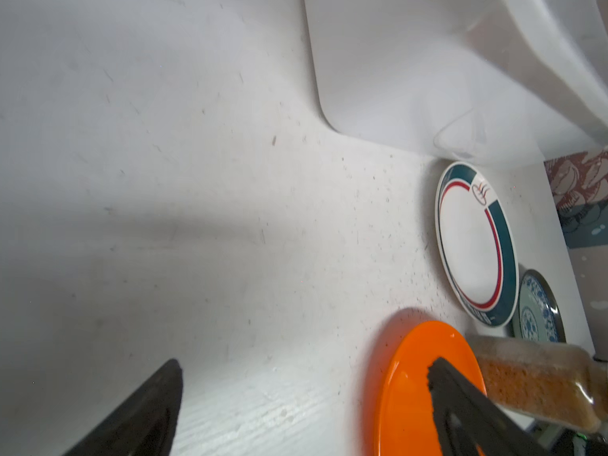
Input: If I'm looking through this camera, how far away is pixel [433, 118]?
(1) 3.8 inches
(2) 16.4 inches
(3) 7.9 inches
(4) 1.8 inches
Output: (3)
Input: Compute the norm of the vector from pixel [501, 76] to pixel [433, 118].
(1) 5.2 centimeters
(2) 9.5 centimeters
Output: (1)
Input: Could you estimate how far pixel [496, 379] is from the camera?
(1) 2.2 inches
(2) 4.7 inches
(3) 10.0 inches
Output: (3)
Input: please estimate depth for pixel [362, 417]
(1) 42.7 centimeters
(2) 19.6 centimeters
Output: (2)
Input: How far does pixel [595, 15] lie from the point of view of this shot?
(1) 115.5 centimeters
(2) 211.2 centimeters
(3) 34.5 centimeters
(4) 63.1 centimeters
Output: (3)
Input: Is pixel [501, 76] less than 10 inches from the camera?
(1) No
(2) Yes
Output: (2)
